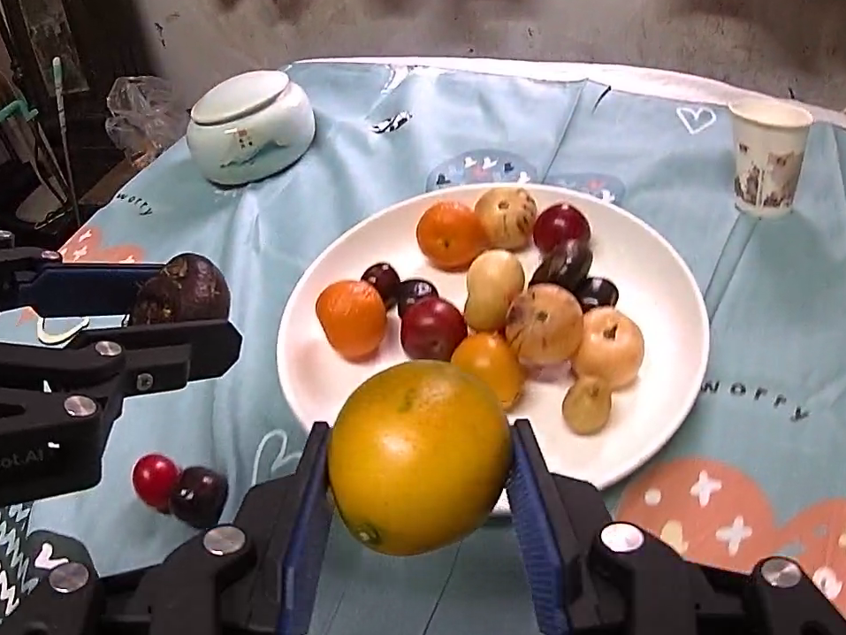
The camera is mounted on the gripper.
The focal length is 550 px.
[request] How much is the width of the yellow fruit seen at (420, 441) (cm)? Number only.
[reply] 3.7
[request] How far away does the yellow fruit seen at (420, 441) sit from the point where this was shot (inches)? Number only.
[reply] 3.7
